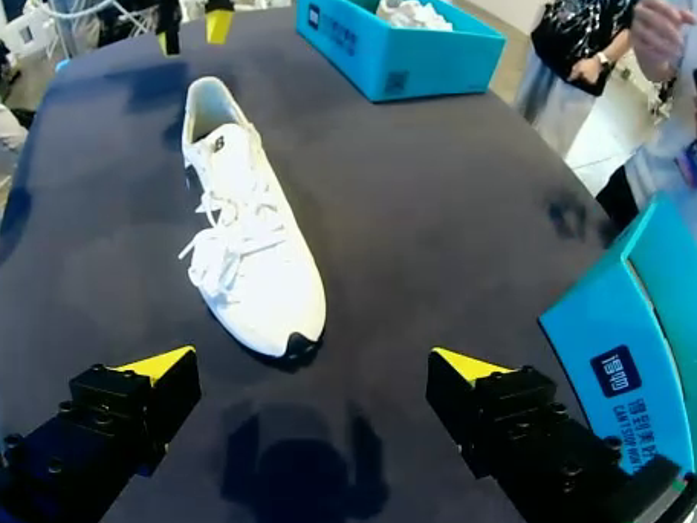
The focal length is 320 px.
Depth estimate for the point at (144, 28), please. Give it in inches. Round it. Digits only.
67
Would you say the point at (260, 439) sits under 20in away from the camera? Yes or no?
yes
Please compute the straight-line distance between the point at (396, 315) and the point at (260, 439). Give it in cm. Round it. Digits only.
17
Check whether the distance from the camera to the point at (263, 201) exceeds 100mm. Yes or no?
yes
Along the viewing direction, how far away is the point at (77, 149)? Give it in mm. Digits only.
353
